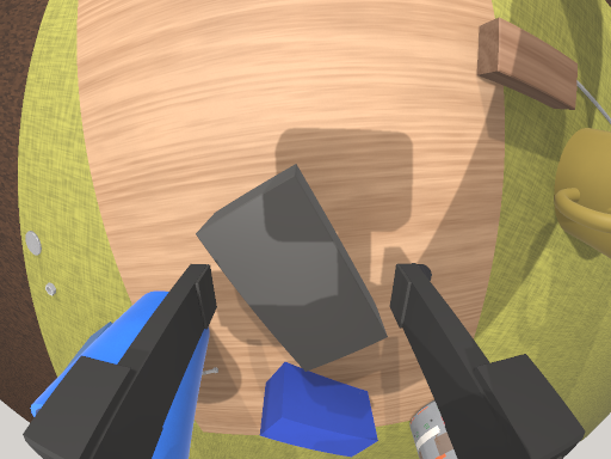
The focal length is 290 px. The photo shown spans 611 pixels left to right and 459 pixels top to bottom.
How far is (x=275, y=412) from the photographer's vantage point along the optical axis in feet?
0.53

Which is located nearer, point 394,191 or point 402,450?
point 394,191

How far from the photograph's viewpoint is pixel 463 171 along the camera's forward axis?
0.15 meters

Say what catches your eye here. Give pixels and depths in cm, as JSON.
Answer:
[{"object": "nut", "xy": [50, 288], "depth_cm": 17.2}, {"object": "coin", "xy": [34, 243], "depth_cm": 16.0}, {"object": "hex key", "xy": [593, 101], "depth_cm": 12.3}, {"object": "block", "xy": [294, 270], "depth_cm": 13.1}]

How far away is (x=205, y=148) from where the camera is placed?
0.472ft

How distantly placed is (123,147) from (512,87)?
0.23 metres

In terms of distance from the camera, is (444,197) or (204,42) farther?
(444,197)

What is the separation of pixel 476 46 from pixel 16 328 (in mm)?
2821

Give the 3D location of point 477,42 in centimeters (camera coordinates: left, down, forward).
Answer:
(-10.1, -10.9, 12.1)

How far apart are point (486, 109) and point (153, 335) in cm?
19.3

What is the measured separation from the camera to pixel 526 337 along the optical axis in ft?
0.67

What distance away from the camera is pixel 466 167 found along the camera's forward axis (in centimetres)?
14.8

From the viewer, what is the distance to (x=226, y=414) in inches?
8.91

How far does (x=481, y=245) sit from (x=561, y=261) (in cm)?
10.2

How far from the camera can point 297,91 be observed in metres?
0.13

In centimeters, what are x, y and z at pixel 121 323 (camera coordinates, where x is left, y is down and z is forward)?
(10.5, 5.3, 13.4)

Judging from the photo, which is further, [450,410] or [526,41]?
[526,41]

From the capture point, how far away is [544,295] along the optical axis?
0.610ft
